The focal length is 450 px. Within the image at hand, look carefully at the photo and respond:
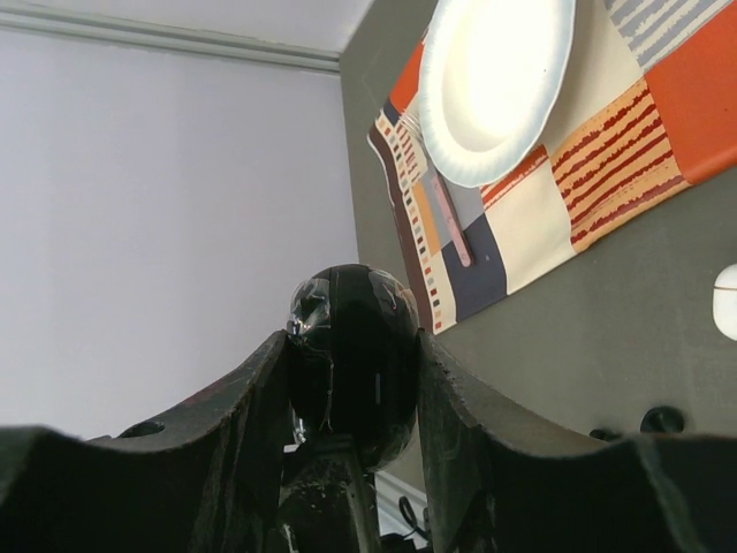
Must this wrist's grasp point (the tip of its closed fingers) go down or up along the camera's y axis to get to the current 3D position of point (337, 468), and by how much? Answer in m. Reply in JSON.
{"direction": "down", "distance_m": 0.032}

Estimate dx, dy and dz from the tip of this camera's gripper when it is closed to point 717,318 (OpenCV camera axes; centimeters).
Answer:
(19.9, 0.1, 10.0)

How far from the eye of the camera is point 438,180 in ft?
1.697

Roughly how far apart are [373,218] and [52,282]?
1.545ft

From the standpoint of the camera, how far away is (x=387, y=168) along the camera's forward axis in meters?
0.647

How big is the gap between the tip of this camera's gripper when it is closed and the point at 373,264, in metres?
0.562

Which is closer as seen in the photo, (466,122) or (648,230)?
(648,230)

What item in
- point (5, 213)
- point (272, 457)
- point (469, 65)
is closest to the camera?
point (272, 457)

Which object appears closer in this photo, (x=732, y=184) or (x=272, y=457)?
(x=272, y=457)

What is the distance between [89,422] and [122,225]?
0.942ft

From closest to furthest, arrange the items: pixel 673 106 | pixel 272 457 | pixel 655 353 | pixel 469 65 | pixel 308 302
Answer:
pixel 272 457
pixel 308 302
pixel 673 106
pixel 655 353
pixel 469 65

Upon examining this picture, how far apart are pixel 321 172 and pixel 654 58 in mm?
594

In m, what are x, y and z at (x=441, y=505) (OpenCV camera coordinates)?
(0.017, 0.053, 0.106)

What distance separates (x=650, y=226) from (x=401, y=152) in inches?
14.39

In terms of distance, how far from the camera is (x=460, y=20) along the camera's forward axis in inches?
16.86

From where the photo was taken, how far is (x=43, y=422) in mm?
602

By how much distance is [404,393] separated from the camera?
0.431 ft

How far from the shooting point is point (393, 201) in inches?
25.11

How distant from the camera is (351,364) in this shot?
128mm

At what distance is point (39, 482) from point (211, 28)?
0.854 m

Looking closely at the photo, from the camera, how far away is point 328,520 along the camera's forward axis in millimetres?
132

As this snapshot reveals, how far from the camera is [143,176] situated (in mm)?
698

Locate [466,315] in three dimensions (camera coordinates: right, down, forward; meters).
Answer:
(0.107, 0.038, 0.489)

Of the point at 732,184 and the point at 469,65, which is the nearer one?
the point at 732,184

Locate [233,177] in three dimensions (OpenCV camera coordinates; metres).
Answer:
(-0.226, -0.171, 0.752)

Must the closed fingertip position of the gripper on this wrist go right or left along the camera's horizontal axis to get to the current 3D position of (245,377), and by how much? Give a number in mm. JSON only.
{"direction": "left", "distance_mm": 24}

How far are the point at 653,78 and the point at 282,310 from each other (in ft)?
1.953
